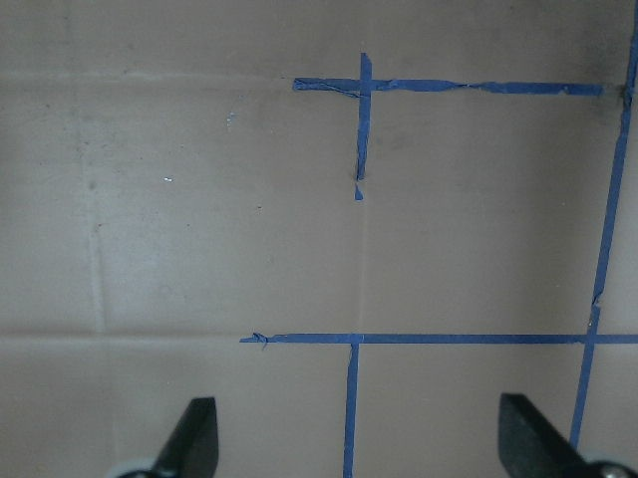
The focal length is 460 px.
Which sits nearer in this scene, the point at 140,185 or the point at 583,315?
the point at 140,185

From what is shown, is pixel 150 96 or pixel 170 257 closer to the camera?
pixel 150 96

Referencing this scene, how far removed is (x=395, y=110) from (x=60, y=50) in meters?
0.292

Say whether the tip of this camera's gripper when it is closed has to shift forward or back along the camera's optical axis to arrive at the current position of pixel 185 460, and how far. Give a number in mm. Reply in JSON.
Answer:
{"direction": "back", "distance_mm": 48}

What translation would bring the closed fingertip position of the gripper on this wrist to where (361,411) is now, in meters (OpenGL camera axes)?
(0.030, -0.121, -0.318)

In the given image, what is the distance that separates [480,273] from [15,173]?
440mm

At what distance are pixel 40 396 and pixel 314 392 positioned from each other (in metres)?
0.275

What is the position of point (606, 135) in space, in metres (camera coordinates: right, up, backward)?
(0.262, 0.095, -0.424)

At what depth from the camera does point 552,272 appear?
45.2 cm

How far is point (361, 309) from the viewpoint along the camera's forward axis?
454mm

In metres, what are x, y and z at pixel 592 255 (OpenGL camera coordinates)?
(0.263, -0.016, -0.449)

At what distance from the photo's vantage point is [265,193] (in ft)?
1.395

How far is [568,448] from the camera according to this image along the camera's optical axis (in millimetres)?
112

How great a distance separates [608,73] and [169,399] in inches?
20.36

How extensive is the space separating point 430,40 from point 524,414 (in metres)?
0.352

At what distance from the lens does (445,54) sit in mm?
404

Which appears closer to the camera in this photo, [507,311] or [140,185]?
[140,185]

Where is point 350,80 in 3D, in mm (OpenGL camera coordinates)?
(26, 139, -406)

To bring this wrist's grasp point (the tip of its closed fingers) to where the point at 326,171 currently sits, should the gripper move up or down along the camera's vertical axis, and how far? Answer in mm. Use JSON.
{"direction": "up", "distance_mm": 119}

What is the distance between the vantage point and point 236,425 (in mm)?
477

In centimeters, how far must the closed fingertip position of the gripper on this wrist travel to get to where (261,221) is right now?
28.9

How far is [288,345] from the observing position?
1.506 feet

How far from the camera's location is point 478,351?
0.467 metres

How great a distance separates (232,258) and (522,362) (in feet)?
1.018

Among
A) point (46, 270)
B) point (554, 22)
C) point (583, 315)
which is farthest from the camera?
point (583, 315)

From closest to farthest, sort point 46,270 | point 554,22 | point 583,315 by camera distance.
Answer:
point 554,22
point 46,270
point 583,315

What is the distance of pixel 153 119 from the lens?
40.7cm
